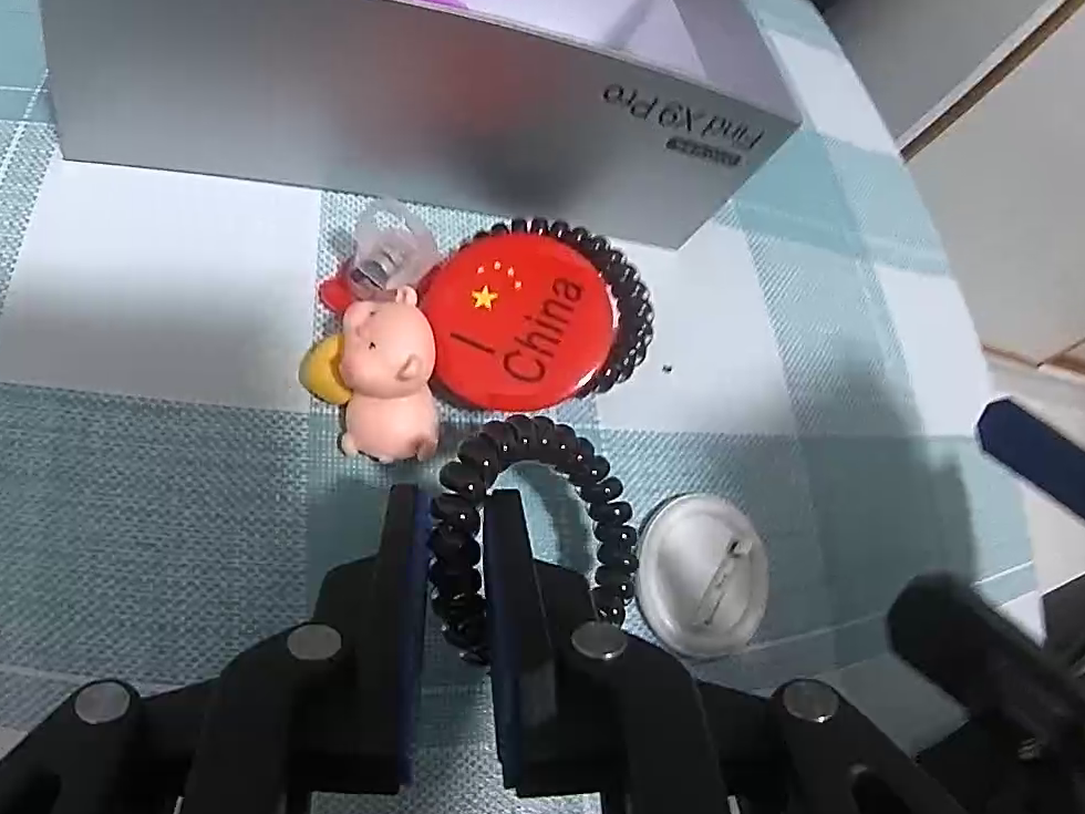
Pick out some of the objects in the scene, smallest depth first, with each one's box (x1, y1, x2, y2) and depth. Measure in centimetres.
- pink pig figurine: [339, 288, 438, 463], 13.5 cm
- yellow toy: [299, 333, 352, 406], 14.2 cm
- red round badge: [421, 231, 617, 413], 14.7 cm

